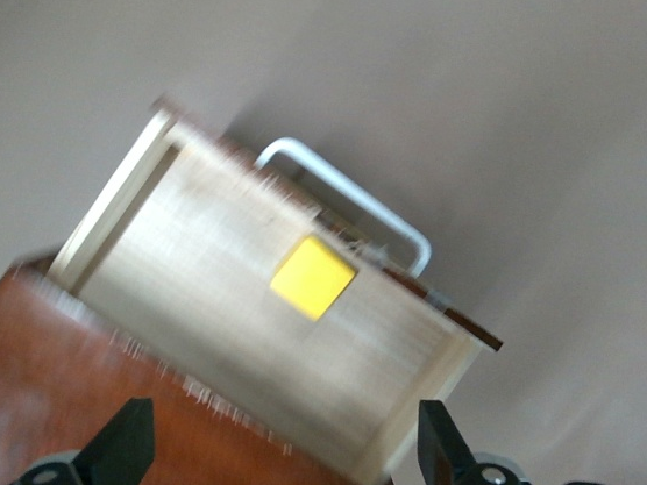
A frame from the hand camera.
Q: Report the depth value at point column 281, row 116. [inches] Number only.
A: 19.7
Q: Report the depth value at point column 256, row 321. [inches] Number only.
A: 16.1
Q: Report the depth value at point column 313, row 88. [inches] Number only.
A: 19.6
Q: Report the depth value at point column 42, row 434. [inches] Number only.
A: 12.3
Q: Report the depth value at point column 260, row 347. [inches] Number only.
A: 16.1
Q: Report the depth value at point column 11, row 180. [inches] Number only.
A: 19.1
